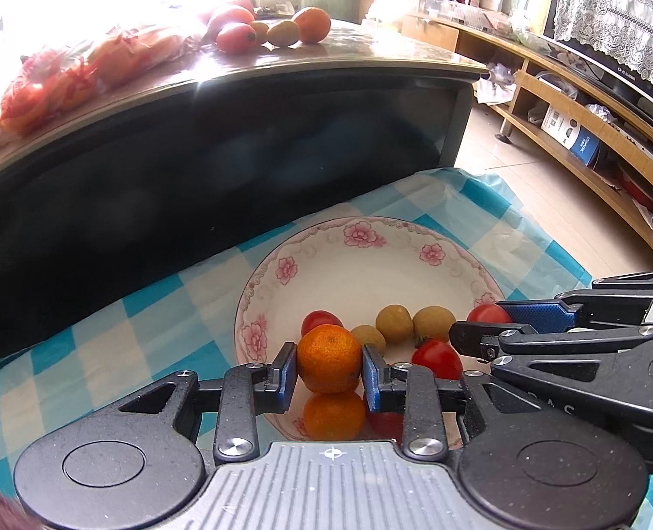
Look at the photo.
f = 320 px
Q1. Based on this photo, what's the distance between the surface at x=273, y=280 and the orange mandarin seen at x=329, y=359?
A1. 9.2 cm

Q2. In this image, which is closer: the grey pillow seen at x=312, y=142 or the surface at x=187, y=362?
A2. I don't see any grey pillow in this image.

Q3. Looking at this photo, is the surface at x=542, y=94 or the white plate seen at x=355, y=261 farther from where the picture was taken?
A3. the surface at x=542, y=94

